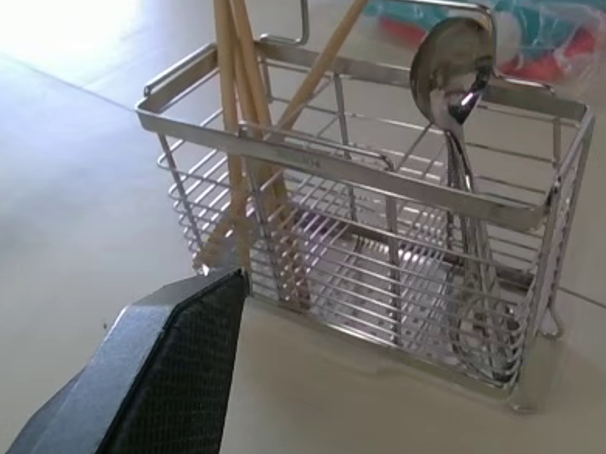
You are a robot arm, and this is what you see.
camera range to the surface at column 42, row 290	43.0 centimeters
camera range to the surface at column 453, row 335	32.6 centimeters
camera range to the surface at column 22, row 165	55.8 centimeters
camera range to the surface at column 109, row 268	43.6 centimeters
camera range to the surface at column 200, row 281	9.4 centimeters
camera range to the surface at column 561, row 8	55.7 centimeters
